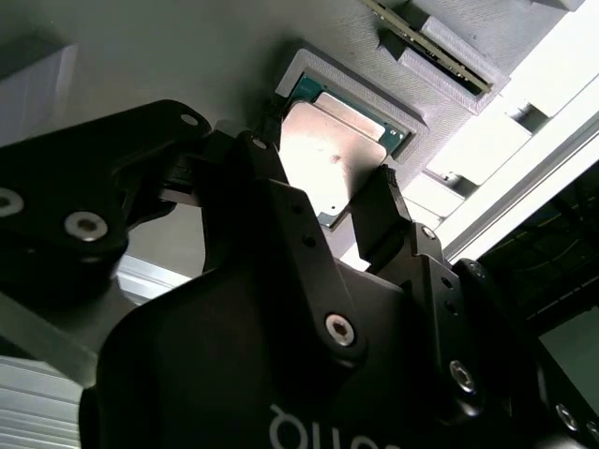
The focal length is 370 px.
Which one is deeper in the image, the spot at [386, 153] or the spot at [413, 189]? the spot at [413, 189]
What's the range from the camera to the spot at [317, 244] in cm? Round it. 9 cm
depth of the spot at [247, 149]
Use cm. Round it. 11 cm
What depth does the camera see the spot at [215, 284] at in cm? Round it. 7 cm
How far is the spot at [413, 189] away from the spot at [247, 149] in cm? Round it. 10 cm
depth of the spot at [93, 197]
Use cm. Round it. 7 cm
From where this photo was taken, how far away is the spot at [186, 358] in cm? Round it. 6 cm
